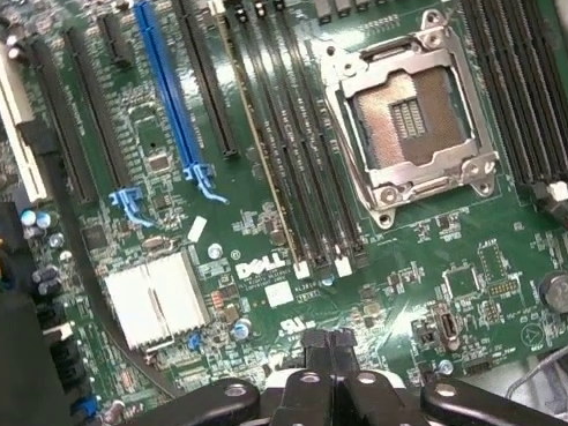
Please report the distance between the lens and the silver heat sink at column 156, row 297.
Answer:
That's 0.245 m.
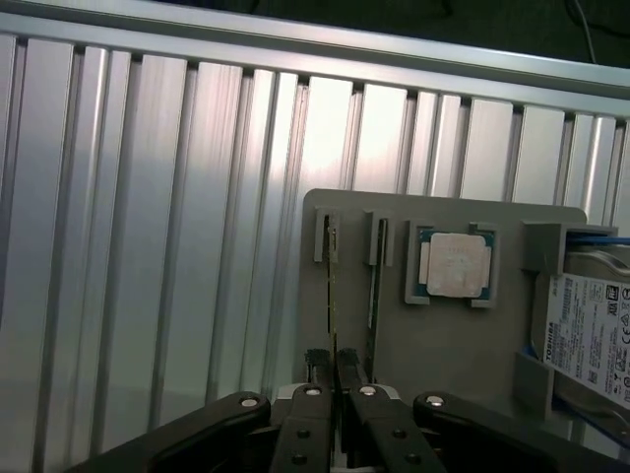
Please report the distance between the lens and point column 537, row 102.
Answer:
That's 0.284 m.
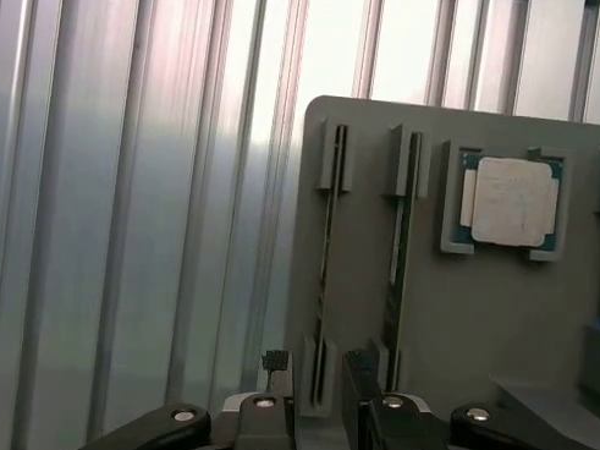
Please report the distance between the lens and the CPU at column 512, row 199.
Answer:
That's 0.243 m.
